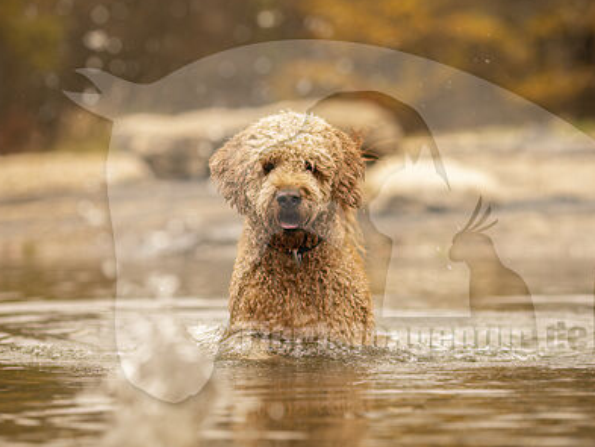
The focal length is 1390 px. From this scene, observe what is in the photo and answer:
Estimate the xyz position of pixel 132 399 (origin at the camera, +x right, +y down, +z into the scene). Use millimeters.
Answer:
(-544, 579, 4607)

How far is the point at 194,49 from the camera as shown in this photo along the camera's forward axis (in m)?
31.6

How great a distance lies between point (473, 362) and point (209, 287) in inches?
192

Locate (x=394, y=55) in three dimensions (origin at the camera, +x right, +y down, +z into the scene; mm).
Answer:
(1779, -3085, 25590)

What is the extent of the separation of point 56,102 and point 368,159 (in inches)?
897

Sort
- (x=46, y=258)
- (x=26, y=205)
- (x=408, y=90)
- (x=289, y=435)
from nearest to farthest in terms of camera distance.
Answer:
(x=289, y=435) → (x=46, y=258) → (x=26, y=205) → (x=408, y=90)

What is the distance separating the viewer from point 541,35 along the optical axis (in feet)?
78.6

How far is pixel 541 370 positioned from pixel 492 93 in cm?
2137

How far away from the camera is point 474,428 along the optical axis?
5127mm

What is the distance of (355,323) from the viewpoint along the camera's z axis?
7.41 m

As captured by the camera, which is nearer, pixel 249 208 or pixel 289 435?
pixel 289 435

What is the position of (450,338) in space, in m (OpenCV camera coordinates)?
(0.89, 0.67, 8.06)

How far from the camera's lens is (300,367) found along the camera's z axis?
673cm

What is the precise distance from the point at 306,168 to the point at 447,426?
2.23 metres

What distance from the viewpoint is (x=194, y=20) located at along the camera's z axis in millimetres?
31536

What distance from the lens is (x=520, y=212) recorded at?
16420mm

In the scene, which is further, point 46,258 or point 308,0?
point 308,0

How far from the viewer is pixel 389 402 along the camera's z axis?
5.72m

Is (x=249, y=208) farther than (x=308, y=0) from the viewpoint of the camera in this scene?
No

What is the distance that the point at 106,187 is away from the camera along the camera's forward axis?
59.5ft

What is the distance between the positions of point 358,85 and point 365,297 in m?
16.9

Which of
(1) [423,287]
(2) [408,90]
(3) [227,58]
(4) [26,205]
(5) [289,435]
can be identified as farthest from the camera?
(3) [227,58]

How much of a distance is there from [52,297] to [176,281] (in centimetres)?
183
